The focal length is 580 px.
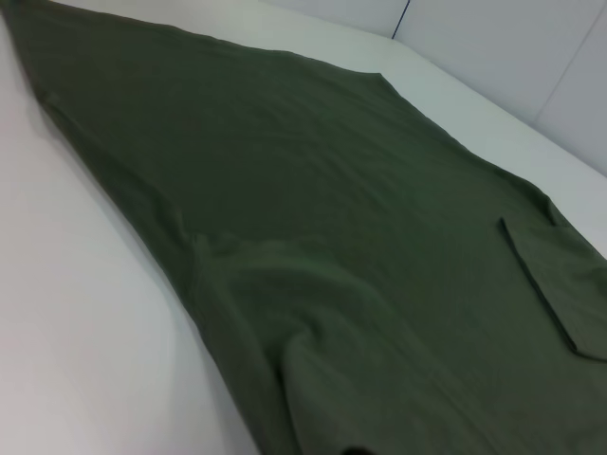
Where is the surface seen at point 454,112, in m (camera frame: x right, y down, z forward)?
(0.244, -0.184, 0.898)

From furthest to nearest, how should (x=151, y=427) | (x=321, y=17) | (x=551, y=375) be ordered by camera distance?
(x=321, y=17) → (x=551, y=375) → (x=151, y=427)

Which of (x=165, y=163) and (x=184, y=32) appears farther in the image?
(x=184, y=32)

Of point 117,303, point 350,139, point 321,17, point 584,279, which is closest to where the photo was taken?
point 117,303

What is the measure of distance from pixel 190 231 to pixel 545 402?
9.17 inches

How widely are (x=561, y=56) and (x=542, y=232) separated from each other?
0.553m

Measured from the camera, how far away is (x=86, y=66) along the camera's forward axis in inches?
19.74

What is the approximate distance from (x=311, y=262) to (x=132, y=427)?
168 millimetres

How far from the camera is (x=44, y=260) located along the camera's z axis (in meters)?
0.286

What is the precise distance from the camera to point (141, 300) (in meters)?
0.288

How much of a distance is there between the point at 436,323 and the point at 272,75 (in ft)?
1.369

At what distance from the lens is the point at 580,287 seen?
497 millimetres

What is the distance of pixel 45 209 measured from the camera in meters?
0.321

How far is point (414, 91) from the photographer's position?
35.97 inches

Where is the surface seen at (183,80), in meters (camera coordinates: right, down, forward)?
(-0.110, -0.147, 0.564)

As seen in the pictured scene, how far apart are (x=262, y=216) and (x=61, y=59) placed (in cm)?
24.3

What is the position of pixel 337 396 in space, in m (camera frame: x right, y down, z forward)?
(0.018, 0.076, 0.266)

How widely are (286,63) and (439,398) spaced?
1.782 ft

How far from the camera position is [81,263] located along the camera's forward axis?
0.963 feet

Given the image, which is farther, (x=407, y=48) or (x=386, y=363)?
(x=407, y=48)

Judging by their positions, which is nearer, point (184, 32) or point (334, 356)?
point (334, 356)

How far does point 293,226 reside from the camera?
1.318 feet

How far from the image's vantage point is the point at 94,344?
253mm
